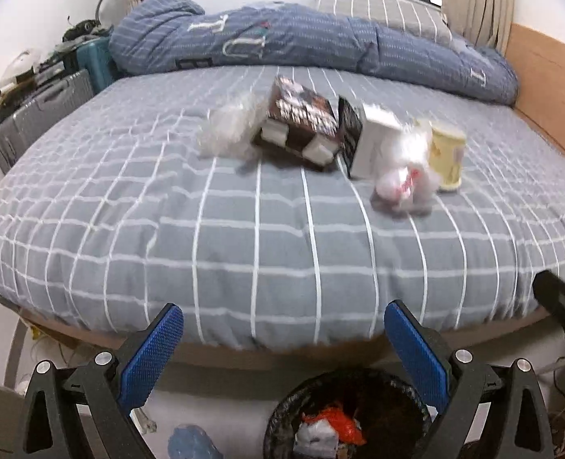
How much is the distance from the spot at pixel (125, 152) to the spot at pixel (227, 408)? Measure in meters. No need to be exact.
0.60 meters
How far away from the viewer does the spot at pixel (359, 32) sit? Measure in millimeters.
636 millimeters
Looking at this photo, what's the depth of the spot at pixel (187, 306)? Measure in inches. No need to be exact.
7 inches
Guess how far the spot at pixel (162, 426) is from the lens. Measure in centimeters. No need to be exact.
44 centimeters
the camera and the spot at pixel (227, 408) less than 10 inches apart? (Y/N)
N
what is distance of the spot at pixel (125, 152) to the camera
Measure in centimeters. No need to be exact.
29 centimeters
